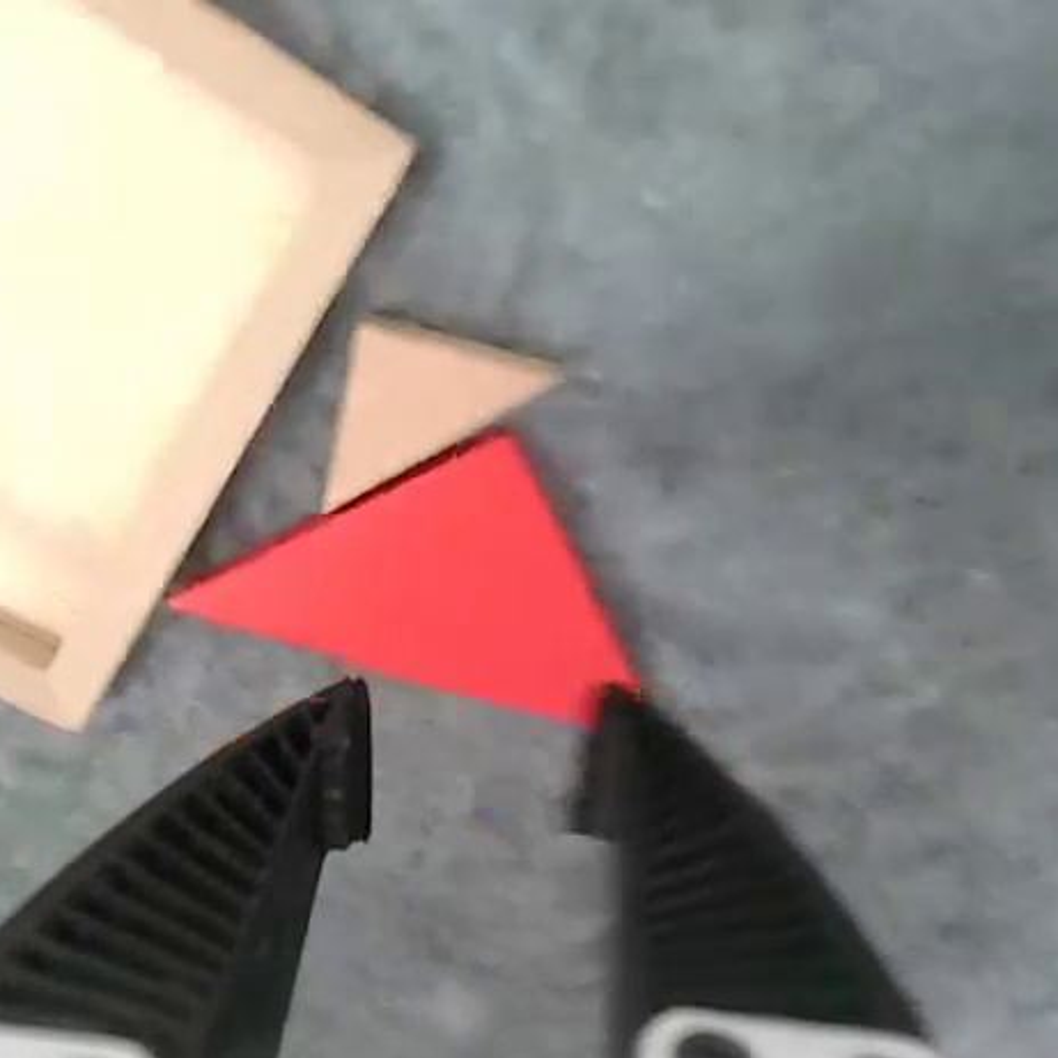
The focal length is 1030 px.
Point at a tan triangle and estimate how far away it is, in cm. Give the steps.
Pixel: (414, 391)
Edge pixels: (377, 316), (446, 449)
Apparent size = √((446 − 377)² + (449 − 316)²) = 150 px
Actual size ≈ 2.5 cm
Depth = focal length × actual size / apparent size = 1030 × 2.5 / 150 = 17.2 cm
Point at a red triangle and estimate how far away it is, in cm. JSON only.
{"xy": [425, 586], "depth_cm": 18.6}
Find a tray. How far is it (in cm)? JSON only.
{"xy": [249, 414], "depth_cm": 17.4}
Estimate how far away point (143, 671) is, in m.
0.202
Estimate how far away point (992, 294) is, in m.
0.175
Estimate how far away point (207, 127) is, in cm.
16.2
